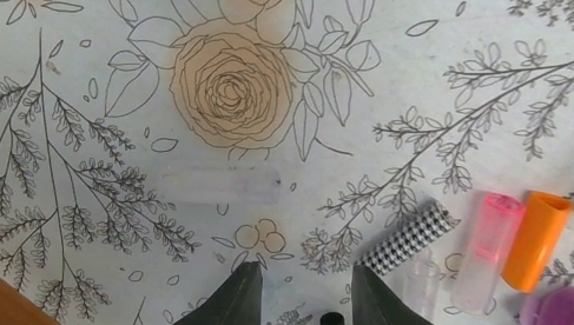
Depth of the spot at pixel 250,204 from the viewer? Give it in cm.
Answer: 17.4
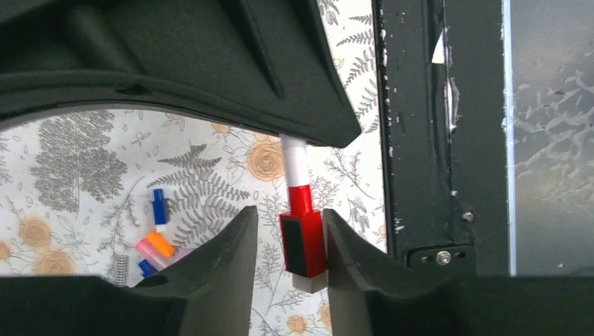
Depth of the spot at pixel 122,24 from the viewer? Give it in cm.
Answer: 8.9
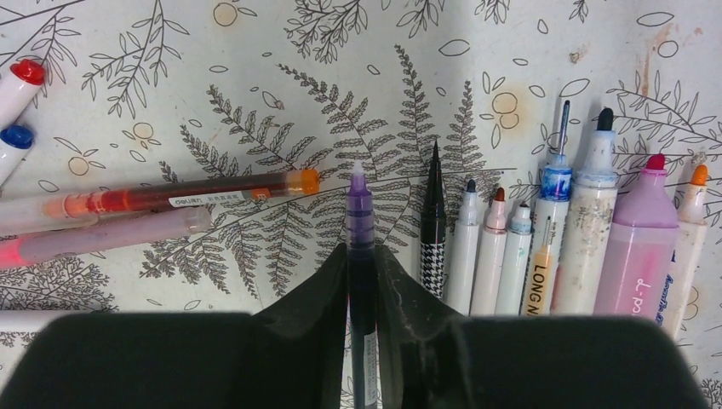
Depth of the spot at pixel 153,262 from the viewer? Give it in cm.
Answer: 16.1
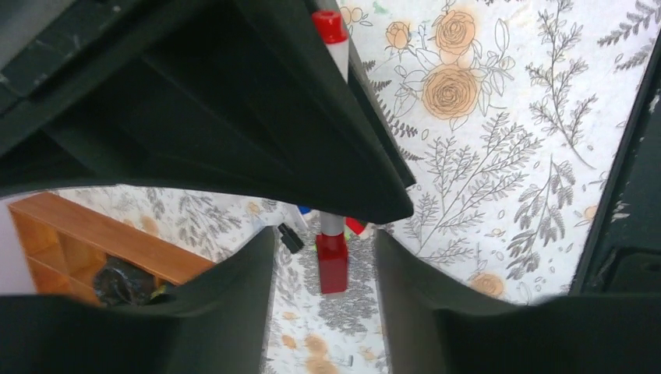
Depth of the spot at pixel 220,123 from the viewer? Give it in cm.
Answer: 8.4
